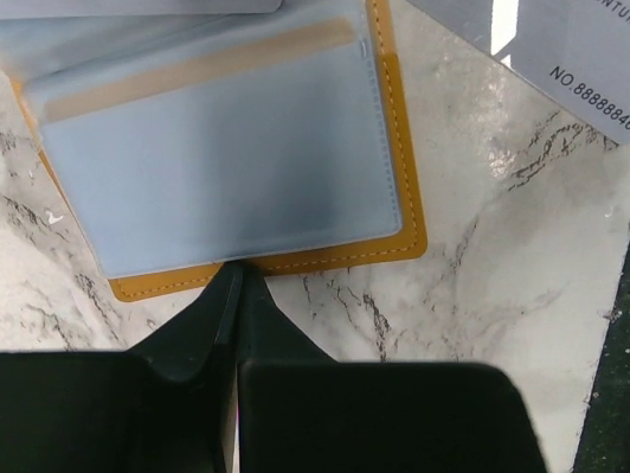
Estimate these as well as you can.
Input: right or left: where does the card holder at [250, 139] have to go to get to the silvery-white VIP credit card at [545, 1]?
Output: Right
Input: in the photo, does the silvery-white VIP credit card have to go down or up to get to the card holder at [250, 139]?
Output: Down
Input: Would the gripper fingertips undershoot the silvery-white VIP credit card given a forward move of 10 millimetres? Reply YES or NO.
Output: YES
